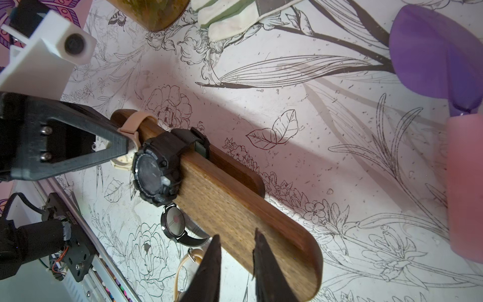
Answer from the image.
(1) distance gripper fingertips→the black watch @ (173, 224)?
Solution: Roughly 6.5 inches.
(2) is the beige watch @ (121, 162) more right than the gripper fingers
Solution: no
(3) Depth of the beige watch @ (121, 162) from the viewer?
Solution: Roughly 6.8 inches.
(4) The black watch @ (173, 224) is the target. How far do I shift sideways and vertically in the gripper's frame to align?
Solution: Left: 3.4 inches; down: 3.9 inches.
